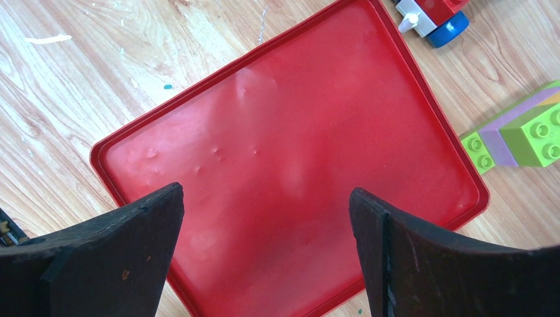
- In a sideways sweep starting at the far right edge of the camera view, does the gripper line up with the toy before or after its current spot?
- before
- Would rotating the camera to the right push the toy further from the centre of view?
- no
